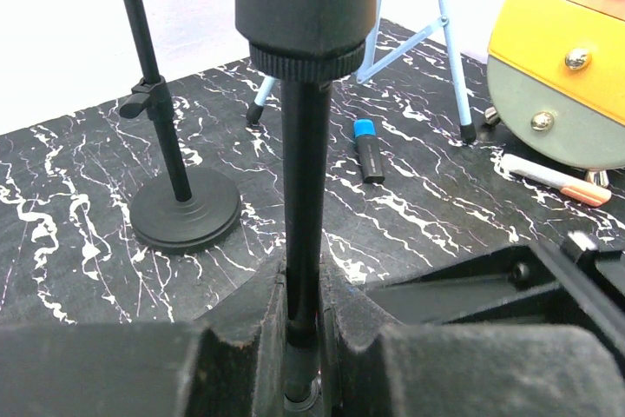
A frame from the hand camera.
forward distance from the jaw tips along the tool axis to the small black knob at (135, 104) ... 0.152 m
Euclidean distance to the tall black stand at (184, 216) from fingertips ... 0.247 m
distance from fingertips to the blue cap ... 0.367 m
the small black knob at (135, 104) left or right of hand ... Left
